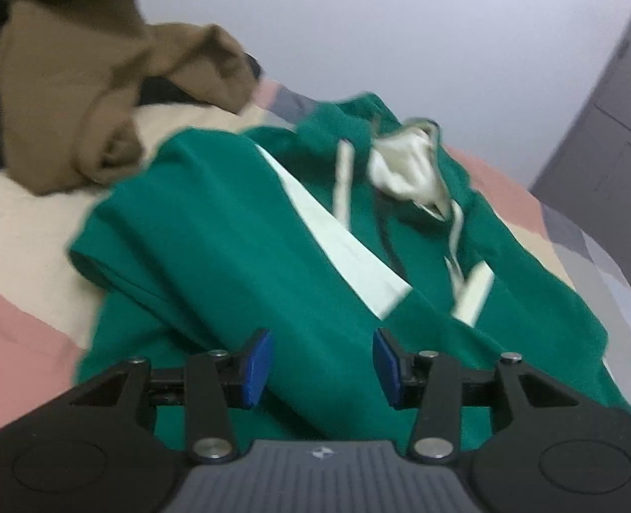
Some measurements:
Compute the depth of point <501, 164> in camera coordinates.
173 cm.

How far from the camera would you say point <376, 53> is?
139 cm.

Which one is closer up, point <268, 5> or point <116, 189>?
Point <116, 189>.

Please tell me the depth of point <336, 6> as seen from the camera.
125 cm.

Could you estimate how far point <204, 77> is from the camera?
49 cm.

